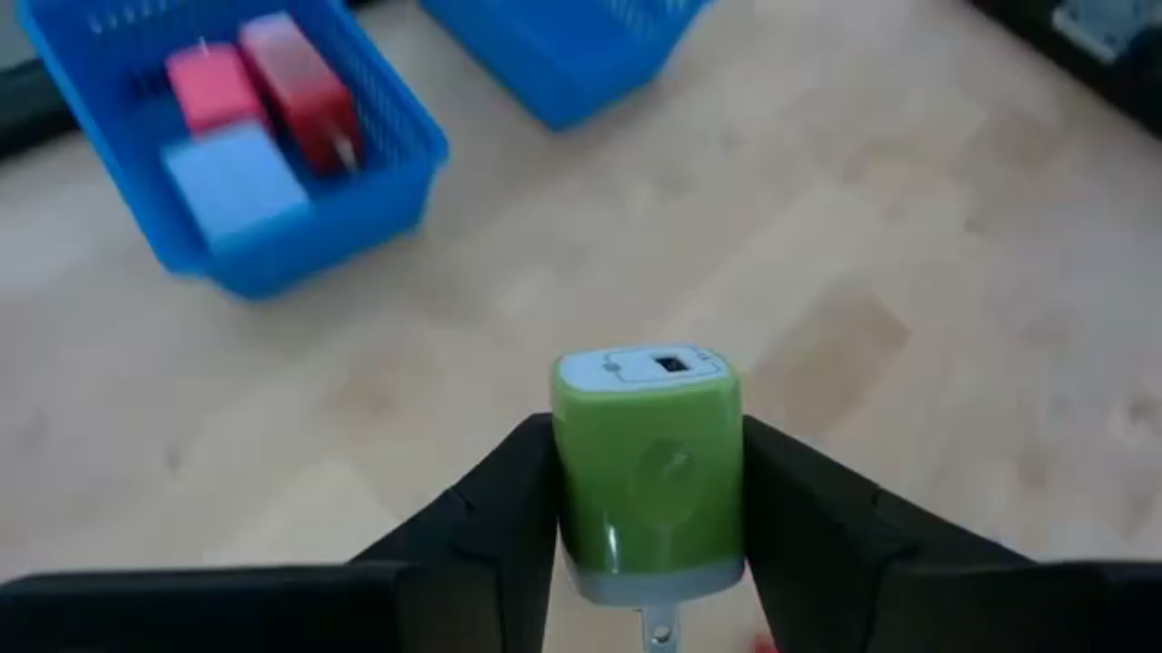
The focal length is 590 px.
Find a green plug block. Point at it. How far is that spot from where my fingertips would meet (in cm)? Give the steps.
Where the fingertips would meet: at (640, 435), depth ≈ 11.0 cm
Green plug block: at (649, 476), depth ≈ 8.5 cm
Forward = object depth - fingertip depth = 8.5 - 11.0 = -2.5 cm
Right of the fingertips ≈ -0.1 cm
Down from the fingertips ≈ 0.2 cm
Total distance = √(forward² + right² + down²) = √((-2.5)² + (-0.1)² + 0.2²) = 2.5 cm
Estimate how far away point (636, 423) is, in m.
0.08
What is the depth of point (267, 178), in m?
0.25
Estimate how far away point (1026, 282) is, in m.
0.34
